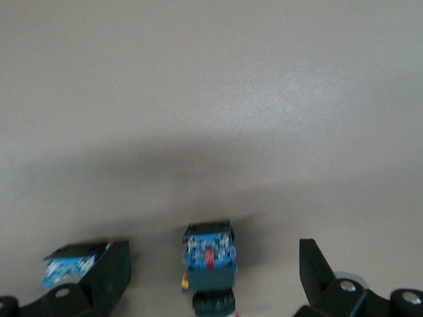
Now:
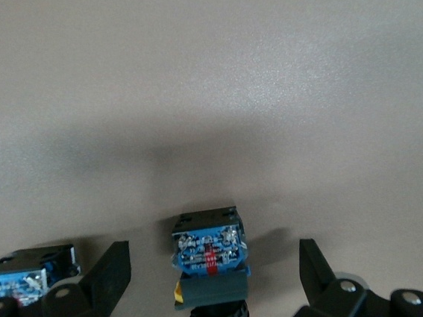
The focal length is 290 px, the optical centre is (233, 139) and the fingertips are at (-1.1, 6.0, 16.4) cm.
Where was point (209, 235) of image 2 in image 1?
[209, 239]
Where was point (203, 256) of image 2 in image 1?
[204, 255]
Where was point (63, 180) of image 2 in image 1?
[99, 190]
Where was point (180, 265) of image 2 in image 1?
[187, 261]
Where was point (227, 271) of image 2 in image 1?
[221, 266]
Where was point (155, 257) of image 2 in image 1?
[170, 253]
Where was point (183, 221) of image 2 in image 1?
[191, 229]
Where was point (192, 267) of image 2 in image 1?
[196, 262]
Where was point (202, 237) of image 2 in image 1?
[204, 240]
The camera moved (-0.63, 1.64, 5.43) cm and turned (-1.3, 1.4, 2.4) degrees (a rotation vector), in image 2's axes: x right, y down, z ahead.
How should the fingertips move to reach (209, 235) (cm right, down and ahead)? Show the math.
Same point in image 1: (209, 239)
Lens distortion: small
Corrected for the turn = (209, 239) rotated by (1.3, -1.4, -2.4) degrees = (206, 233)
Parallax in x = 206 − 209 = -3 px, too small to triangulate
Depth by eye ≈ 14.5 cm
Right of the camera = (x − centre x) × depth ÷ focal length = (209 − 233) × 14.5 ÷ 290 = -1.2 cm
Down from the camera = (y − centre y) × depth ÷ focal length = (235 − 139) × 14.5 ÷ 290 = 4.8 cm
From the fingertips = (right, down, depth) − fingertips = (-1.2, 4.8, 14.5) − (-1.1, 6.0, 16.4) = (-0.1, -1.2, -1.9) cm
Between the fingers? maybe
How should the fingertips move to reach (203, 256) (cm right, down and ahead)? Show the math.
Same point in image 1: (204, 255)
Lens distortion: small
Corrected for the turn = (204, 255) rotated by (1.3, -1.4, -2.4) degrees = (202, 249)
Parallax in y = 249 − 256 = -7 px, too small to triangulate
Depth by eye ≈ 14.5 cm
Right of the camera = (x − centre x) × depth ÷ focal length = (203 − 233) × 14.5 ÷ 290 = -1.5 cm
Down from the camera = (y − centre y) × depth ÷ focal length = (256 − 139) × 14.5 ÷ 290 = 5.8 cm
From the fingertips = (right, down, depth) − fingertips = (-1.5, 5.8, 14.5) − (-1.1, 6.0, 16.4) = (-0.4, -0.2, -1.9) cm
Between the fingers? yes
